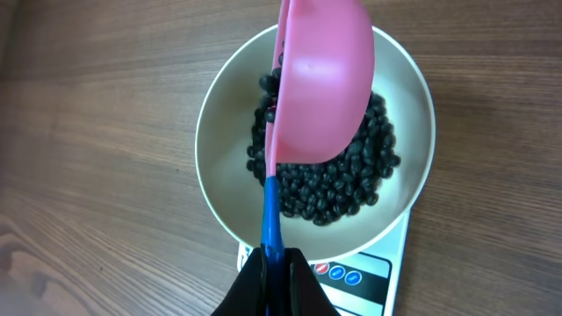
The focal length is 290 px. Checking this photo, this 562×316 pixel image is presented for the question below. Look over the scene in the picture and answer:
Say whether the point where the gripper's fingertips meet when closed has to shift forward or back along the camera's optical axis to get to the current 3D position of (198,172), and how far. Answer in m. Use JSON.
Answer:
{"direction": "forward", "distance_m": 0.126}

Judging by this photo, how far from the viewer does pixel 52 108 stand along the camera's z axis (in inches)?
20.57

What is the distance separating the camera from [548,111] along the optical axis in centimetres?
21.5

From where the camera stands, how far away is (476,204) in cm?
22.8

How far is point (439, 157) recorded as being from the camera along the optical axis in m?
0.243

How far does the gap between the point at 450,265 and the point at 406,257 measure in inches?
1.30

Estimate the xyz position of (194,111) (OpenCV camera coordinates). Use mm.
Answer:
(-108, -59, 369)

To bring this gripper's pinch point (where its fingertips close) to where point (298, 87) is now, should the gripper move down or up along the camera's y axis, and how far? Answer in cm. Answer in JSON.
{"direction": "up", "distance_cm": 5.8}

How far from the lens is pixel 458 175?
0.772ft

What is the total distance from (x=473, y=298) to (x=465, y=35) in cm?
21.8

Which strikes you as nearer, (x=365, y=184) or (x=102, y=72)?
(x=365, y=184)

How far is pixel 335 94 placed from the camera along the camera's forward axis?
9.5 centimetres

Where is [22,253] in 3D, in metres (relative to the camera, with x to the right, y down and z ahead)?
(-0.464, 0.174, 0.512)

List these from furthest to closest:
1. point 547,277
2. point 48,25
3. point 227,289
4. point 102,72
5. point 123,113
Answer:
point 48,25
point 102,72
point 123,113
point 227,289
point 547,277

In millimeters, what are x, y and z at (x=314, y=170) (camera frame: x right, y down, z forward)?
(30, 11, 231)

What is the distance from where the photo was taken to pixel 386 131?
0.725ft

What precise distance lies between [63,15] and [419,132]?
67.1 cm

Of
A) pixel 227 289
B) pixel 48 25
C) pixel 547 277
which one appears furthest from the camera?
pixel 48 25

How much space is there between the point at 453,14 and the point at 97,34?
531 mm

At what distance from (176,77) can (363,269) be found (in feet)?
1.083

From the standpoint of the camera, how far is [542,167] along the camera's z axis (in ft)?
0.697

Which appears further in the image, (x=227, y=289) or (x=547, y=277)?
(x=227, y=289)

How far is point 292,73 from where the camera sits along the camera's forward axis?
0.091 m

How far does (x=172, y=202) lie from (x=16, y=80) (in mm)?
524

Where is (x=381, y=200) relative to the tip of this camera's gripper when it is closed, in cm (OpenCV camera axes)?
(7.8, -0.2, 12.0)

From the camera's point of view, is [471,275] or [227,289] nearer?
[471,275]

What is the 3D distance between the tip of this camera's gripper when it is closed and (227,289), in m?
0.257
